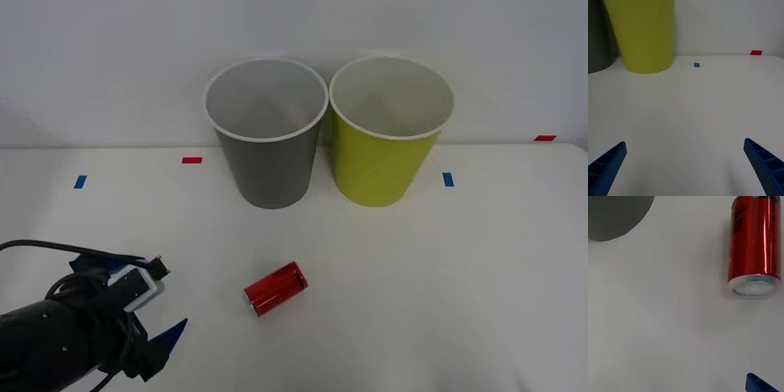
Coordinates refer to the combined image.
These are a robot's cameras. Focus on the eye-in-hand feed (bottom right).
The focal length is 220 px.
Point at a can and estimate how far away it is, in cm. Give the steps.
Position in the image: (754, 243)
Endpoints: (730, 242), (780, 242)
Span in the image = 780 - 730 = 50 px
Actual span: about 4.9 cm
Distance from the camera = focal length * actual span / span in the image = 220 * 4.9 / 50 = 21.6 cm
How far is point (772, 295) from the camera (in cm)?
23.9
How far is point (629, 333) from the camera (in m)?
0.290
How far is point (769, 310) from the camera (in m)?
0.236
